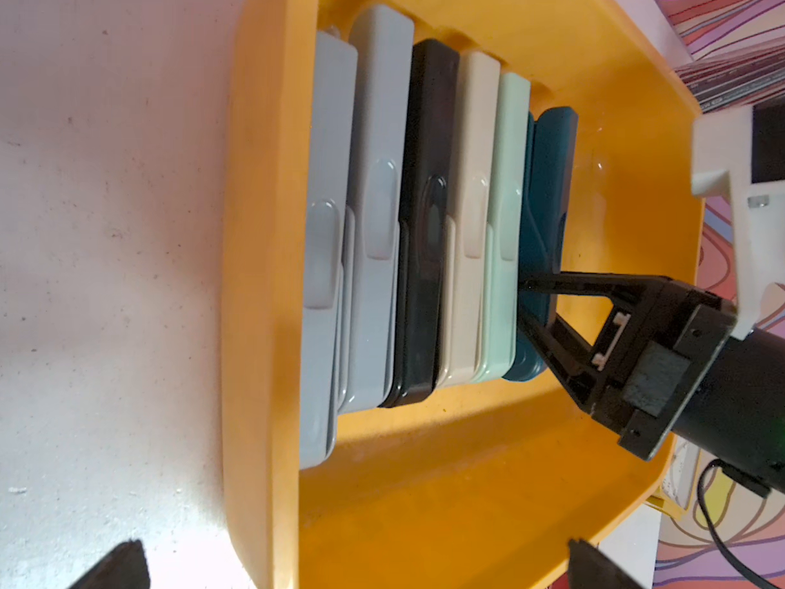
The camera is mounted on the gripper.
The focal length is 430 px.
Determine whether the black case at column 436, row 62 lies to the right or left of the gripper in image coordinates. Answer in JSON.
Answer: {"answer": "right"}
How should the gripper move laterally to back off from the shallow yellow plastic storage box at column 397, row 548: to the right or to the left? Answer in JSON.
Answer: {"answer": "left"}
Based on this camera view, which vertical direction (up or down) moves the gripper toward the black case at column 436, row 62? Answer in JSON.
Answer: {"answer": "up"}
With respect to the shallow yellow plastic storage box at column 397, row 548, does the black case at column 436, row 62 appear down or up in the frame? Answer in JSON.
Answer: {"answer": "up"}
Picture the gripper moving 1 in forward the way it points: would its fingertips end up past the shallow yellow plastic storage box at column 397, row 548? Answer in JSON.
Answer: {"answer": false}
